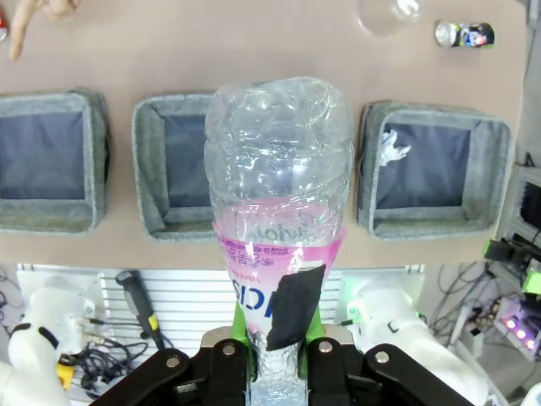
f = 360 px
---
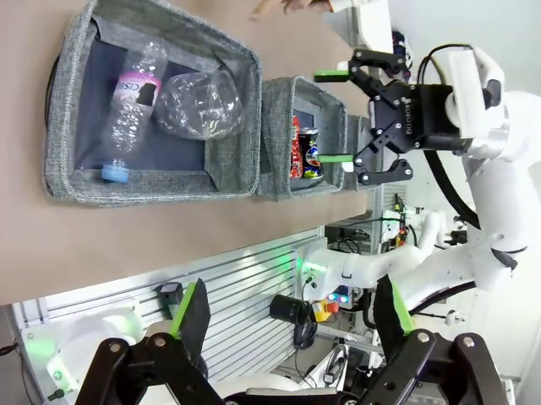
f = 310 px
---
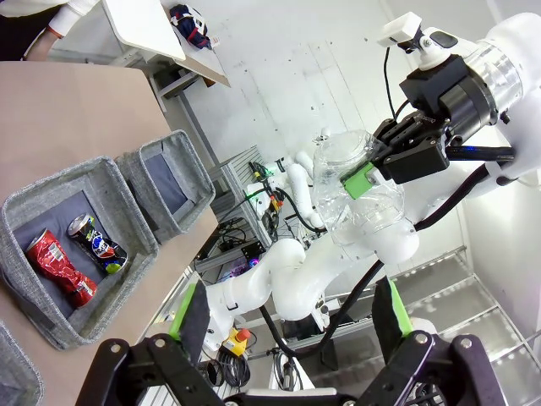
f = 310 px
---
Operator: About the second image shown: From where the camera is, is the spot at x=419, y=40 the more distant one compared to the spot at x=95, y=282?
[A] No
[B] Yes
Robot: [B] Yes
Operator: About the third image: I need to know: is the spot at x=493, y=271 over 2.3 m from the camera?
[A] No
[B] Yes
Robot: [B] Yes
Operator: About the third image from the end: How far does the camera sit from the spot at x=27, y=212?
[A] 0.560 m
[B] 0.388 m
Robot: [A] 0.560 m
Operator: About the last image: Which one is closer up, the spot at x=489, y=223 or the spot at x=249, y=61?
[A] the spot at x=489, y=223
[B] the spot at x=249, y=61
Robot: [A] the spot at x=489, y=223
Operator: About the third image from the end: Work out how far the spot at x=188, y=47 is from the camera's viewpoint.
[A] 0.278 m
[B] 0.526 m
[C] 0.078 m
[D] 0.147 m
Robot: [B] 0.526 m
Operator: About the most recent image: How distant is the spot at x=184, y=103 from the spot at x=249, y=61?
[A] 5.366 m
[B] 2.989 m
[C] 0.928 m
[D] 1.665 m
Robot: [C] 0.928 m
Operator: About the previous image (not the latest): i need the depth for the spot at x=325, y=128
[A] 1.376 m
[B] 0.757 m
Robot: [B] 0.757 m
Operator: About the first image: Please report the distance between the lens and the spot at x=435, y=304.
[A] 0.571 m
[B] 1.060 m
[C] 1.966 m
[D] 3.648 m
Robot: [C] 1.966 m
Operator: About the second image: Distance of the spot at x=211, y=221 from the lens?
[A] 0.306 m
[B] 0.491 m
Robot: [B] 0.491 m
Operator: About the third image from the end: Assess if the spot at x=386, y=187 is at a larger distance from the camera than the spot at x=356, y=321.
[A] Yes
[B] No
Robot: [B] No
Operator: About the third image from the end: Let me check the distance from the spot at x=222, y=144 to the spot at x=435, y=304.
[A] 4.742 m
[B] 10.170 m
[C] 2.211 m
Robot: [C] 2.211 m
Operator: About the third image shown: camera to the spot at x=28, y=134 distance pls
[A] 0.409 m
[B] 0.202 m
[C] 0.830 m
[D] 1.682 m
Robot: [A] 0.409 m
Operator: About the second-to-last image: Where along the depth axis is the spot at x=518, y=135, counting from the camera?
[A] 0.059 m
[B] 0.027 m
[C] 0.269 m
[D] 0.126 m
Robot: [C] 0.269 m
